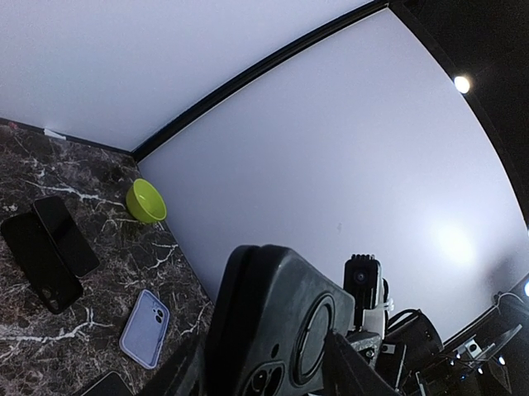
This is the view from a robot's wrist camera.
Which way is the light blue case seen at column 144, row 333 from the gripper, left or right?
left
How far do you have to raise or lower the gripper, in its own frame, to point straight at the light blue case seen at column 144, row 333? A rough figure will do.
30 centimetres down
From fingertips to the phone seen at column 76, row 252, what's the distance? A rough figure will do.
42 centimetres
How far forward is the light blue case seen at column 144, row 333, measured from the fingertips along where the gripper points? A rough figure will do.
23 centimetres
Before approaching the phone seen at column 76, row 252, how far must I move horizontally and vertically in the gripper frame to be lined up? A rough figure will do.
30 centimetres left, 15 centimetres down
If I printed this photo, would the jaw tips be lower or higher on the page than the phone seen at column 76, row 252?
lower
